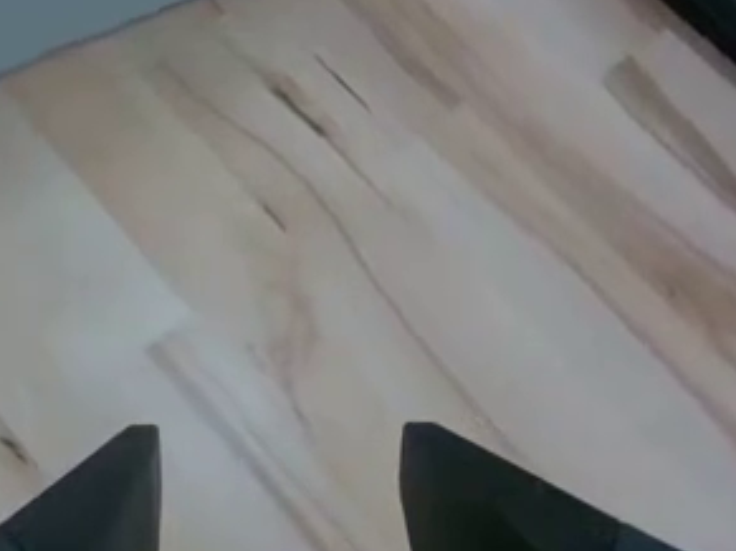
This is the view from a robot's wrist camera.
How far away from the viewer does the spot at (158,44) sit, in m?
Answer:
0.306 metres
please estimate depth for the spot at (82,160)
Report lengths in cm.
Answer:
28.3 centimetres
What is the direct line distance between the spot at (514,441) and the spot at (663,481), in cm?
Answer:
4.9 centimetres
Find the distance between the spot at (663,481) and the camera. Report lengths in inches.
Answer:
11.2 inches
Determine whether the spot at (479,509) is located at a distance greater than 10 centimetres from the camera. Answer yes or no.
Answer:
No
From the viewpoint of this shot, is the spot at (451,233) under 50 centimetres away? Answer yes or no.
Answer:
Yes
